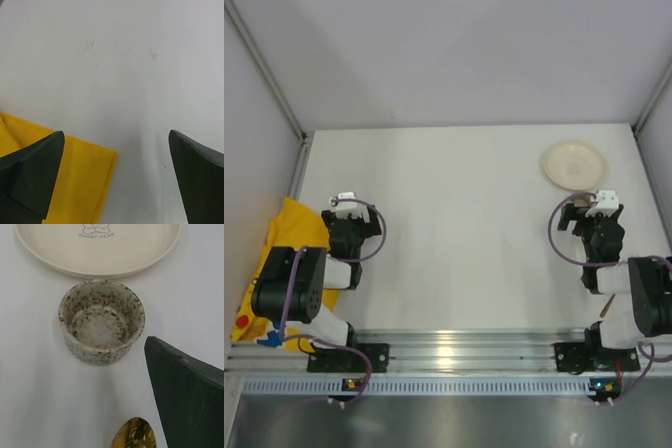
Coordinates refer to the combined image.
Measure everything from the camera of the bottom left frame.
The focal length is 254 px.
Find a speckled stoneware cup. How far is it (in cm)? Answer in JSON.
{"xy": [102, 321], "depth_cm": 24.3}
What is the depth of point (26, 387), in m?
0.216
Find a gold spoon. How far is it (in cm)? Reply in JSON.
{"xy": [133, 446], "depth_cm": 17.0}
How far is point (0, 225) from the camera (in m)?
0.327
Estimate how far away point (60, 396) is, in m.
0.212
